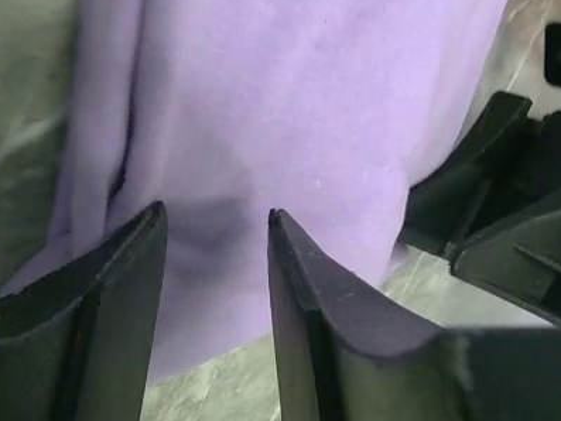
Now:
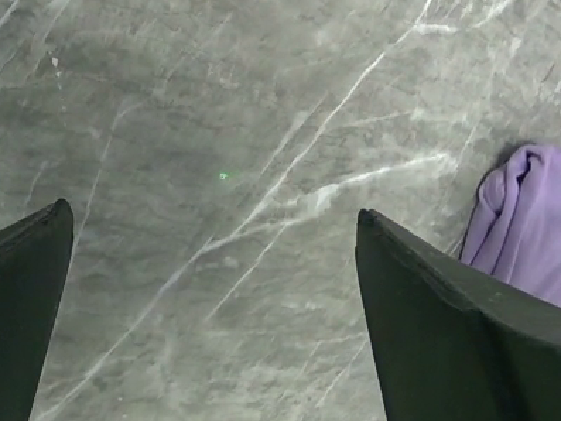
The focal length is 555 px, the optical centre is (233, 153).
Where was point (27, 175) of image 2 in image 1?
out of view
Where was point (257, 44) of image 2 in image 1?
out of view
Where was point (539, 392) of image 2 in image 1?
on the gripper
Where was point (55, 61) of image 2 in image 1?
out of view
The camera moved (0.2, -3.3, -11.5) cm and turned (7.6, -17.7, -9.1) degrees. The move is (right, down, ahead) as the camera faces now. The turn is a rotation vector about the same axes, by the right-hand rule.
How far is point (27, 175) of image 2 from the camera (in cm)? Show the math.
Same point in image 1: out of view, so can't triangulate
Estimated depth ≈ 20.4 cm
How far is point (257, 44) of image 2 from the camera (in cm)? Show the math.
Same point in image 1: out of view, so can't triangulate
Estimated depth ≈ 23.2 cm
